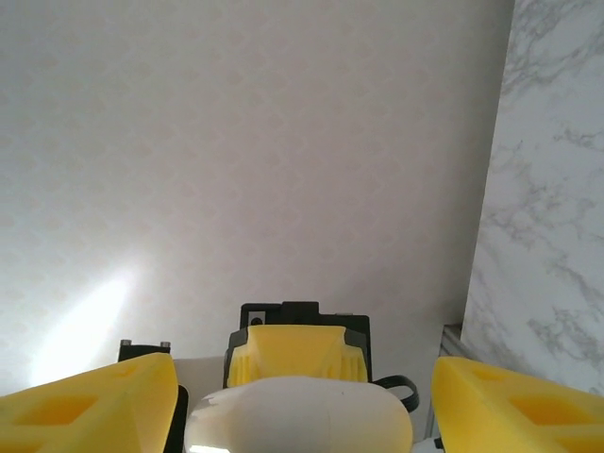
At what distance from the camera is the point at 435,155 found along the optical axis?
2.296 feet

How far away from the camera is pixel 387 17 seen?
0.647 metres

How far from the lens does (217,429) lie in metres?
0.080

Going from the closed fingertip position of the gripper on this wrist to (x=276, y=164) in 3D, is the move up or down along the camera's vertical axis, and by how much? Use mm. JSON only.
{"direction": "up", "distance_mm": 146}

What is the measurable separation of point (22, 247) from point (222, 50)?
1.606 ft

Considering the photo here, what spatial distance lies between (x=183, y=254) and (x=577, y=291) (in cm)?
59.9

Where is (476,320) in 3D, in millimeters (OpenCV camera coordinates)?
(310, 169, 659)

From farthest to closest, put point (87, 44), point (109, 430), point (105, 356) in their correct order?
1. point (105, 356)
2. point (87, 44)
3. point (109, 430)

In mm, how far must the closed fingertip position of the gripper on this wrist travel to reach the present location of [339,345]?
29

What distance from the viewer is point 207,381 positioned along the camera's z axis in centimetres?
17.8

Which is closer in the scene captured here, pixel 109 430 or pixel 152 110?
pixel 109 430

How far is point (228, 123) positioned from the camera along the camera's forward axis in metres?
0.643

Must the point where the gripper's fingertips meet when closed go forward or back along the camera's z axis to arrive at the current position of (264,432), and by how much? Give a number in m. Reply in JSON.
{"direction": "back", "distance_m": 0.022}

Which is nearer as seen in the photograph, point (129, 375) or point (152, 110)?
point (129, 375)

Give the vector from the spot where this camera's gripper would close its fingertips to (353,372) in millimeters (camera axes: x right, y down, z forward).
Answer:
(16, 14, 31)

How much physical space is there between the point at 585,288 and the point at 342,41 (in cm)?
52.7

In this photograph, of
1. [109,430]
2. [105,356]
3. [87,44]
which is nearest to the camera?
[109,430]

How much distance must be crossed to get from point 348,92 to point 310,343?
61.6 cm

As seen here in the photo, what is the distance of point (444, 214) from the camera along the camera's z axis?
0.725 metres

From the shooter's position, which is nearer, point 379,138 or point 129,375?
point 129,375

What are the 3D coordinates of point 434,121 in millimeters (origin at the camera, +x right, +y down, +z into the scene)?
(245, -197, 688)

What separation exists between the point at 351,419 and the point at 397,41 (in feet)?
2.315

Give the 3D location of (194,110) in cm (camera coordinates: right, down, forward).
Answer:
(-18.8, -19.9, 63.4)

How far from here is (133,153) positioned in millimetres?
633

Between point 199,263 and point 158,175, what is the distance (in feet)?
0.571

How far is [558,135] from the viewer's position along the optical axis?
0.493 meters

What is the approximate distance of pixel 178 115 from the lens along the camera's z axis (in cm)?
63.2
